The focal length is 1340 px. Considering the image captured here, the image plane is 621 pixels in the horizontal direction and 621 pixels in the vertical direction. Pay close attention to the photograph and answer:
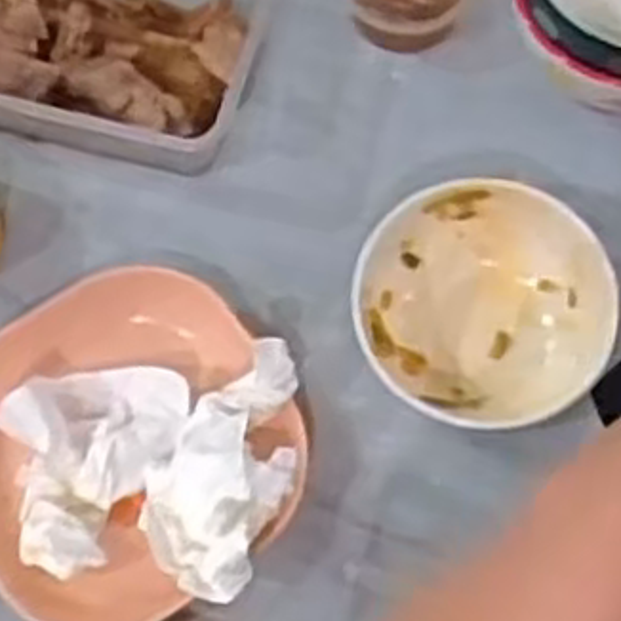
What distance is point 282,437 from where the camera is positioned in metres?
0.579

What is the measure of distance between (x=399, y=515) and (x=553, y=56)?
0.214 meters

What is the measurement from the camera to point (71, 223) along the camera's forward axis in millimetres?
639

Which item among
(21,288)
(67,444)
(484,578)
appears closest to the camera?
(484,578)

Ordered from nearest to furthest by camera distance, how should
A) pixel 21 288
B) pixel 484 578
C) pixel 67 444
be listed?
pixel 484 578 → pixel 67 444 → pixel 21 288

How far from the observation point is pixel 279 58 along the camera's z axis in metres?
0.662

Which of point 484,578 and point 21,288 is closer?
point 484,578

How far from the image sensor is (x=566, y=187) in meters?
0.639

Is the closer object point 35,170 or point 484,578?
point 484,578

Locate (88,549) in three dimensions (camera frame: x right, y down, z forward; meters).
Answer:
(-0.087, 0.093, 0.531)

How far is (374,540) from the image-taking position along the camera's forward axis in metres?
0.578

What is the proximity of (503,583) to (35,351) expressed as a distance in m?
0.275

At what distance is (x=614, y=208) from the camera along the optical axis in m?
0.633

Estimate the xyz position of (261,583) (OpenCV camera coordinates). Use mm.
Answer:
(-21, 115, 575)

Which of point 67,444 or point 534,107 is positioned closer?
point 67,444

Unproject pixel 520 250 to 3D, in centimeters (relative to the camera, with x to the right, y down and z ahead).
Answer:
(9.5, -2.7, 60.3)

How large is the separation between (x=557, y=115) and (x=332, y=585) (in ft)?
0.829

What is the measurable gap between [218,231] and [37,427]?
13.3 cm

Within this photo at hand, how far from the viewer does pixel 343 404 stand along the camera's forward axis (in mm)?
597

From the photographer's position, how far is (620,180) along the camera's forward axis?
64.1 cm

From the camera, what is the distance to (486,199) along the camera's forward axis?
1.925ft

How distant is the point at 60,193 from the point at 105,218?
27mm

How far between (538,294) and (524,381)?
4.0 centimetres
